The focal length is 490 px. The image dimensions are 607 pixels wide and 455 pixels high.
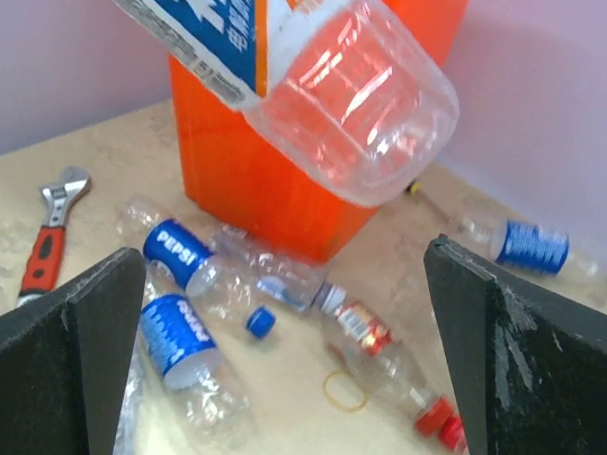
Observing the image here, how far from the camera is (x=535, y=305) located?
0.086 m

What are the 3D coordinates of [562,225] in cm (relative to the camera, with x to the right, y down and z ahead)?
(34.1, -0.2, 66.6)

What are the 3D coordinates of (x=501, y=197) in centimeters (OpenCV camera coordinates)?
(27.9, -4.2, 71.2)

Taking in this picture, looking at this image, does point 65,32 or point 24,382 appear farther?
point 65,32

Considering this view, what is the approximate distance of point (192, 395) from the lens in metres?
0.434

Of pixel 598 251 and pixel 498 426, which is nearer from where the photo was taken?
pixel 498 426

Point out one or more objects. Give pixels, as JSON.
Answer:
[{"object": "bottle", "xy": [282, 45]}, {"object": "yellow rubber band", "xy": [344, 390]}]

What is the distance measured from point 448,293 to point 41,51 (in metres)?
0.702

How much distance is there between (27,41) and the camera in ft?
2.056

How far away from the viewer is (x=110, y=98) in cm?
74.7

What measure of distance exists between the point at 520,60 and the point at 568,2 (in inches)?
3.09

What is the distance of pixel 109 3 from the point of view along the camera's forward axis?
0.683 metres

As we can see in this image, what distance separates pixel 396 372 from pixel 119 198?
403mm

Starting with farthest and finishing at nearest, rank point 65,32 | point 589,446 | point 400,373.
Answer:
point 65,32 → point 400,373 → point 589,446

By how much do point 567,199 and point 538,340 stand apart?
650 millimetres

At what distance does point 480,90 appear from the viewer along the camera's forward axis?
0.699 meters

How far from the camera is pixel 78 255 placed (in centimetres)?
53.8

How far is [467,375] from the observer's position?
0.357ft
